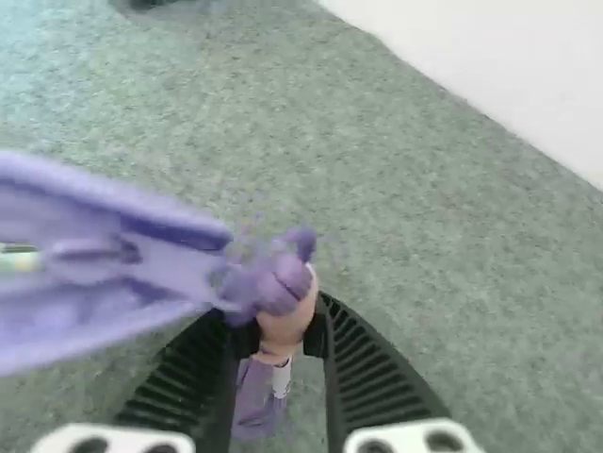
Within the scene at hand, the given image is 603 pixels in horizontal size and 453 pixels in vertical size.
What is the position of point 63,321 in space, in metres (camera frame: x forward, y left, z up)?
(0.091, 0.053, -0.020)

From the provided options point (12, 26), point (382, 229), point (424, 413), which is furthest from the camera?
point (12, 26)

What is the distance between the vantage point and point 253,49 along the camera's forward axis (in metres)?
0.37

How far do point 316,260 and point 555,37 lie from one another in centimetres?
23.9

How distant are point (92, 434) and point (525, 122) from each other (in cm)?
37.6

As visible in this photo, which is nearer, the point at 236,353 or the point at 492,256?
the point at 236,353

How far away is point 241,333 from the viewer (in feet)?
0.37

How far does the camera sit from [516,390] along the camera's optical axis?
245 mm

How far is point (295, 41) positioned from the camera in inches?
15.17

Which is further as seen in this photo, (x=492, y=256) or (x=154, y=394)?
(x=492, y=256)

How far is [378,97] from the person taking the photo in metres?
0.36

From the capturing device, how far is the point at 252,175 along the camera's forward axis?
0.980 ft

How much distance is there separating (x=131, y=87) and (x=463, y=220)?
0.27 metres

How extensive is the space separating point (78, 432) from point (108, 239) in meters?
0.04

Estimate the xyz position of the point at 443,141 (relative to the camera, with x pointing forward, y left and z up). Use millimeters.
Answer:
(346, -108, 70)

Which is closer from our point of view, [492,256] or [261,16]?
[492,256]

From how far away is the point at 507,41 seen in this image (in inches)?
13.04

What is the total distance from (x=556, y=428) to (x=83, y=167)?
0.33 metres

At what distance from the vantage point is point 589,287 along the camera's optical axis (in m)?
0.29

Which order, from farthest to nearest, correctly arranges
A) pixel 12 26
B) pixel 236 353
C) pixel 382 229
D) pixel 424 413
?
pixel 12 26, pixel 382 229, pixel 236 353, pixel 424 413

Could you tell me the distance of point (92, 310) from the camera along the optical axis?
9.4cm

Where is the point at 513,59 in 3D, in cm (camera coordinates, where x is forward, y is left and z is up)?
(33.5, -16.0, 13.1)

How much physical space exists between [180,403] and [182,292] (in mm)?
24
